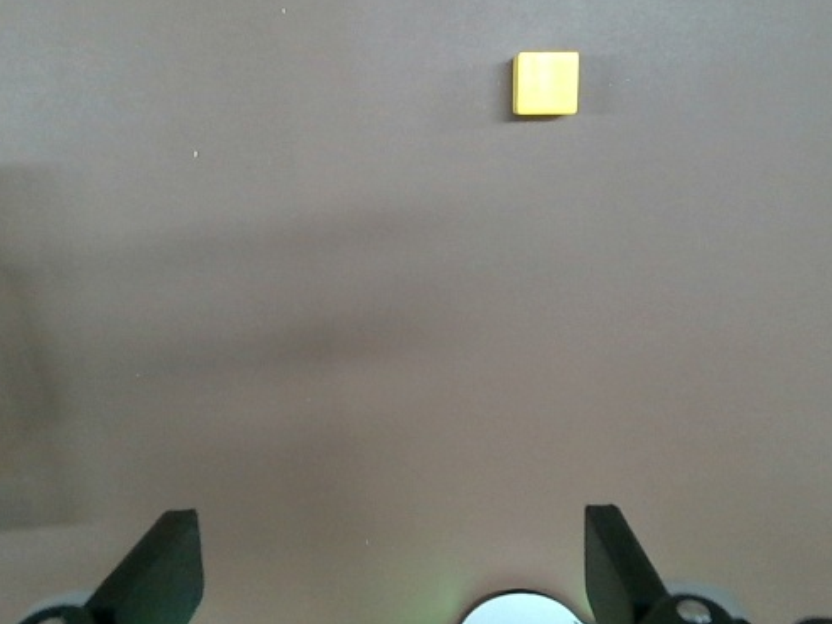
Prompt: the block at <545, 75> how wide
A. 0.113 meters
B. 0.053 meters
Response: B.

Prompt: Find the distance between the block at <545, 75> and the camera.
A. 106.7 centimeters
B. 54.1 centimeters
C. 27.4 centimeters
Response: B.

